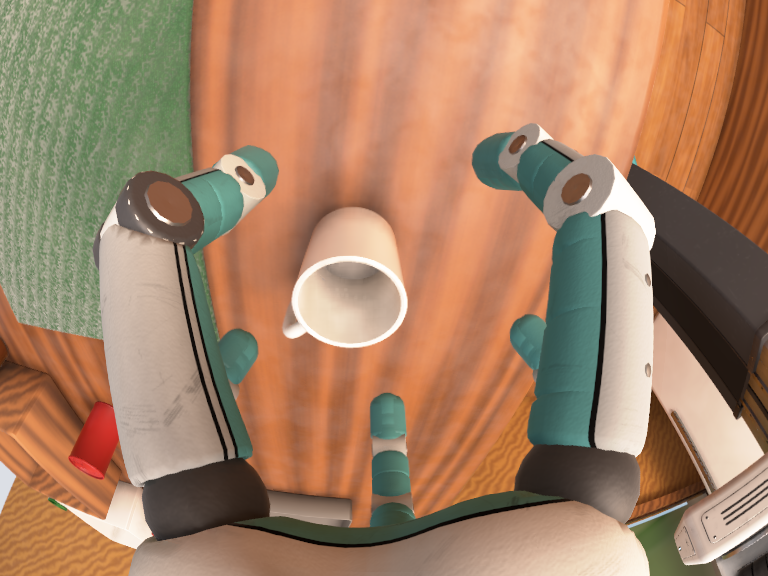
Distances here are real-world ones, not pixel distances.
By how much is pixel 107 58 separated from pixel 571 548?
37.1cm

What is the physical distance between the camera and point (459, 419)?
1.608 ft

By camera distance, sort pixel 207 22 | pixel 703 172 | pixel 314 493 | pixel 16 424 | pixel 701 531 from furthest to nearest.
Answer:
1. pixel 703 172
2. pixel 314 493
3. pixel 16 424
4. pixel 701 531
5. pixel 207 22

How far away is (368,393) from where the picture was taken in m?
0.444

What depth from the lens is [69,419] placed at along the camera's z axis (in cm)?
46.7

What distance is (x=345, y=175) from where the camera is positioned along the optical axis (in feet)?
0.935

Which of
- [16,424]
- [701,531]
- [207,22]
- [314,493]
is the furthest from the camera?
[314,493]

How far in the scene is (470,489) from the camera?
4.341 ft

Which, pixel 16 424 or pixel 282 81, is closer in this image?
pixel 282 81

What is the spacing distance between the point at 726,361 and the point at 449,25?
64.4 cm

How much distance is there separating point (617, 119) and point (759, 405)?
50.6 centimetres

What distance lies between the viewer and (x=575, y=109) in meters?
0.252

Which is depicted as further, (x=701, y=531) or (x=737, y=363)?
(x=737, y=363)

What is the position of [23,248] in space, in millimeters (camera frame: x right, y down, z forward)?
(-444, -49, 285)

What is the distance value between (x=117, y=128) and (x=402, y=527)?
347 mm

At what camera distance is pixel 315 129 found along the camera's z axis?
26.1cm

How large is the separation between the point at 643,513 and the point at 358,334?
5.838 feet

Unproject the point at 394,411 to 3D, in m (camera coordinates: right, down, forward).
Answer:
(0.005, 0.061, 0.171)

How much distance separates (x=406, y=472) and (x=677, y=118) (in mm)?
1527

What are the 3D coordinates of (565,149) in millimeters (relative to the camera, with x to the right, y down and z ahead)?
(41, -31, 71)

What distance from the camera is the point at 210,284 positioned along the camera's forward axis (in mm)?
340

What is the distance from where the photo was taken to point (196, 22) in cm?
20.0

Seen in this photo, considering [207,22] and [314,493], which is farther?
[314,493]
